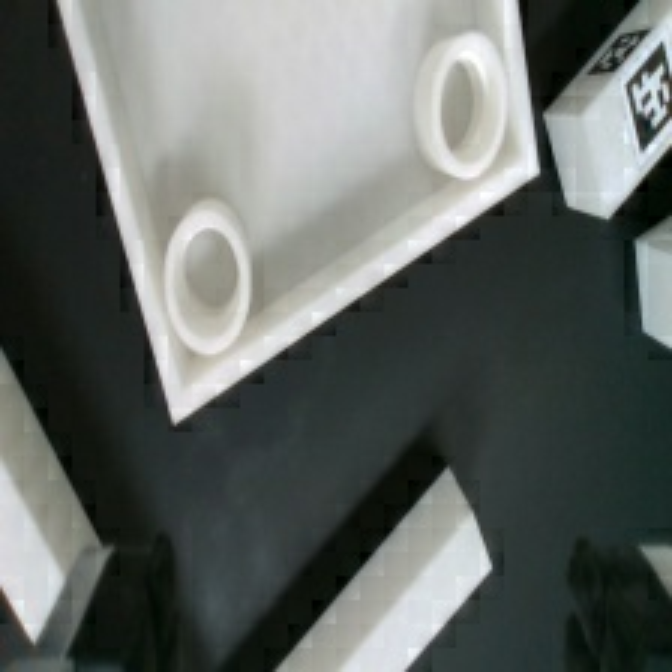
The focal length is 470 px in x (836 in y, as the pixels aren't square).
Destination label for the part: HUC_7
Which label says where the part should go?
HUC_7

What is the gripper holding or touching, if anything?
Nothing

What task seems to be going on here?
Assembling white parts

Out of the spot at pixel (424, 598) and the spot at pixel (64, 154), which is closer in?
The spot at pixel (64, 154), it seems.

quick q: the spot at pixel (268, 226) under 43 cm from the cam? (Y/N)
Y.

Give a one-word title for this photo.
Assembly

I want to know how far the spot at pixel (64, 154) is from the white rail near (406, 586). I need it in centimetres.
Roughly 18.4 cm.

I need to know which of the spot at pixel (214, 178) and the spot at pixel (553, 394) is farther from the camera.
The spot at pixel (553, 394) is further.

